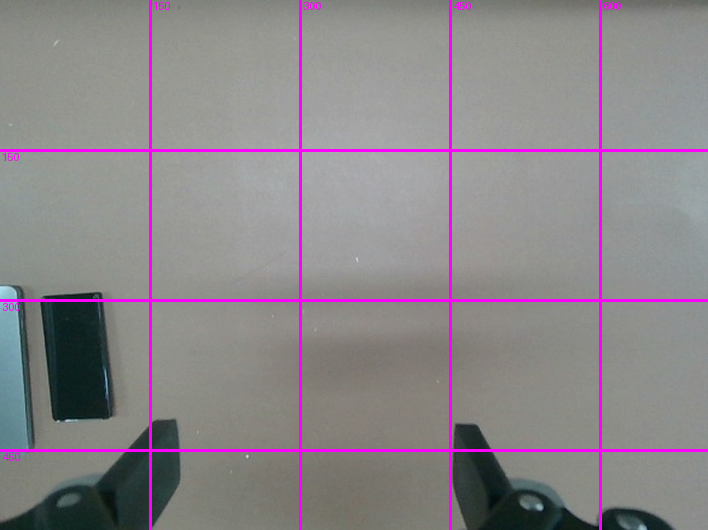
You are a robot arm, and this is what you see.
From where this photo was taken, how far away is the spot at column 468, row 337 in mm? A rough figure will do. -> 571 mm
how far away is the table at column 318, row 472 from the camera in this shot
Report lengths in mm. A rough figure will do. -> 587 mm
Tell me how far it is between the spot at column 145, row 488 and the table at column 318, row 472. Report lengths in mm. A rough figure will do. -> 504 mm
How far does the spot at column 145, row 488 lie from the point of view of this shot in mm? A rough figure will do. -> 125 mm
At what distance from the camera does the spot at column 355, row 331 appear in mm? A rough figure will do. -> 571 mm
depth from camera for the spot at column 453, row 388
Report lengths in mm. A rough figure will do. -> 577 mm
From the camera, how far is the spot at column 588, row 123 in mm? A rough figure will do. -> 549 mm
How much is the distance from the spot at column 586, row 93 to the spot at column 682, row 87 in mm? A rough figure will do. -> 113 mm
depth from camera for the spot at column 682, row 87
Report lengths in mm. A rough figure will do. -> 546 mm
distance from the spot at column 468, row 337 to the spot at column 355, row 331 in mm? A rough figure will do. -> 137 mm
